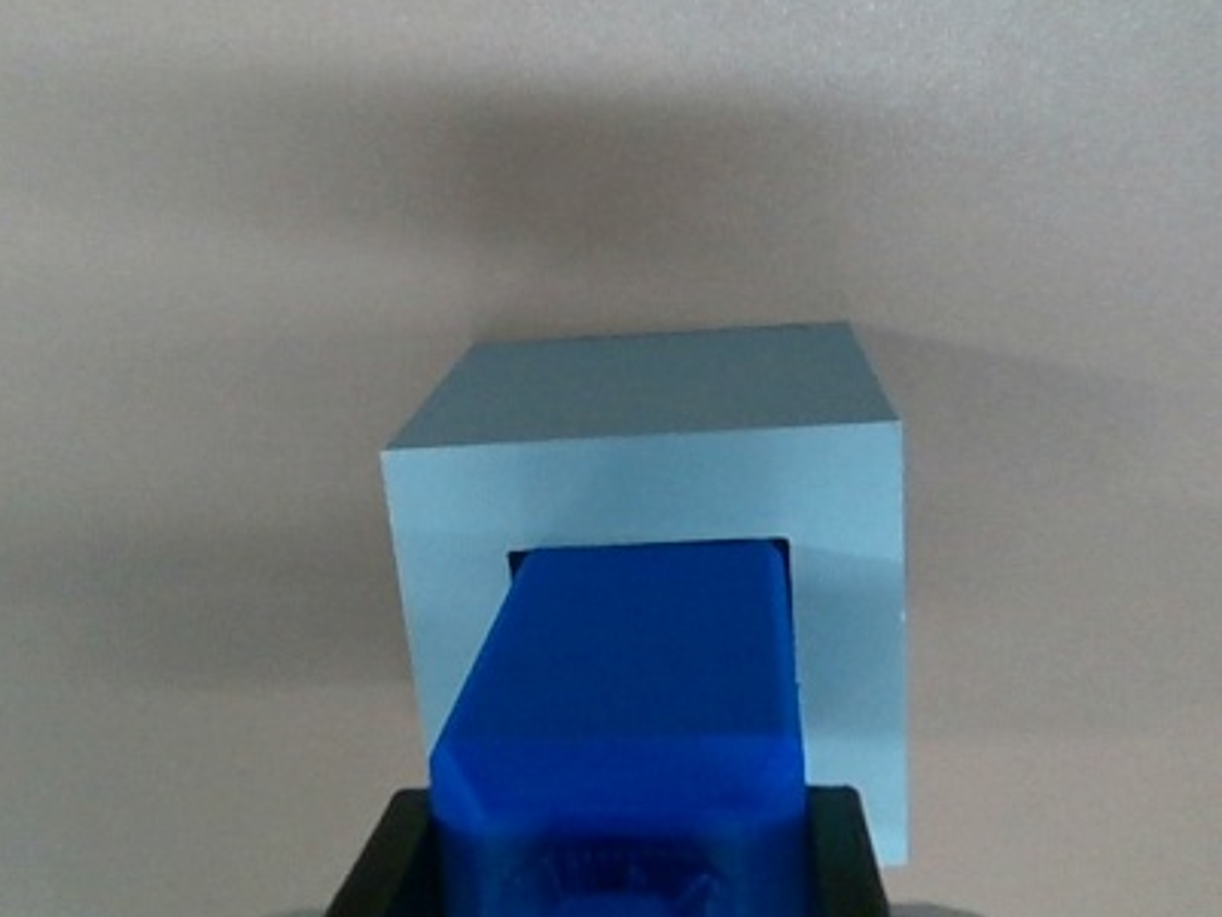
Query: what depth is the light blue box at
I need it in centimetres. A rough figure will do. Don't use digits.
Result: Twenty centimetres.
